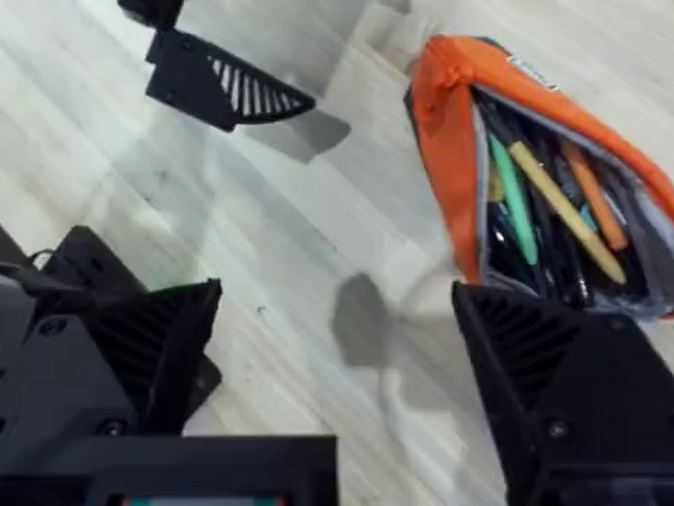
Input: Is the bag at (549,167) set back farther from the camera than the spot at pixel (247,257)? Reply YES or NO.
Output: NO
Input: How far are the spot at pixel (169,70) and the bag at (549,167) from each other in cm? Tell me briefly.
Output: About 24.3 cm, straight-line.
Input: Please report the distance between the lens and the spot at pixel (268,131). Use cm. Tell me briefly.
Output: Close to 43.5 cm.
Input: Which is closer to where the photo was taken from, the spot at pixel (514,221) or the spot at pixel (216,321)? Tell me briefly.
Output: The spot at pixel (514,221), it seems.
Input: Compute the depth of the spot at pixel (531,94) in camera coordinates. Use cm. Tell me briefly.
Output: 29.9 cm, roughly.
